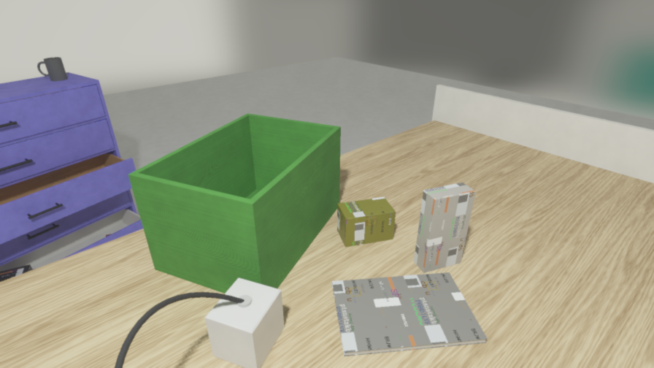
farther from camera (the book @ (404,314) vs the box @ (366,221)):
the box
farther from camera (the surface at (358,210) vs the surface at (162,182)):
the surface at (358,210)
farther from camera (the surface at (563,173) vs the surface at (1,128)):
the surface at (1,128)
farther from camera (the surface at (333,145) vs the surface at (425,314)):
the surface at (333,145)
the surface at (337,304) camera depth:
68.2 cm
